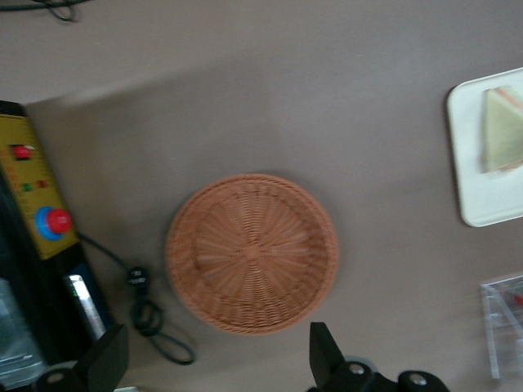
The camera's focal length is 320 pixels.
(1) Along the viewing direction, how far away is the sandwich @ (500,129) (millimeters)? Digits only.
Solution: 562
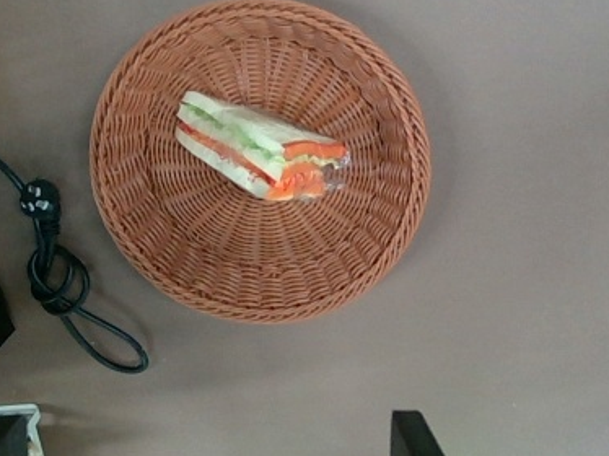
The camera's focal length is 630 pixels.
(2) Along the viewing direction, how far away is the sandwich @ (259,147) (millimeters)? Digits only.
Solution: 487
